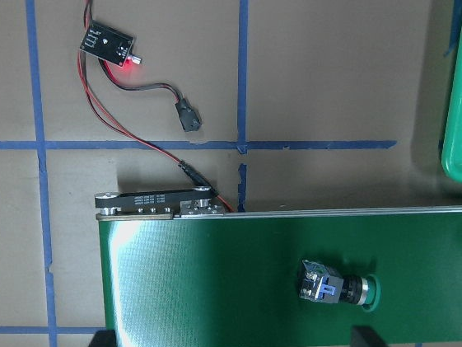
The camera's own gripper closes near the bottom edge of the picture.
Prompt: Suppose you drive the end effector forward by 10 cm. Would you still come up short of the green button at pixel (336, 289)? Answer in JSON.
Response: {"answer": true}

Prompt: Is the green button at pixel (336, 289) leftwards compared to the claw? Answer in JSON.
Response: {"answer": false}

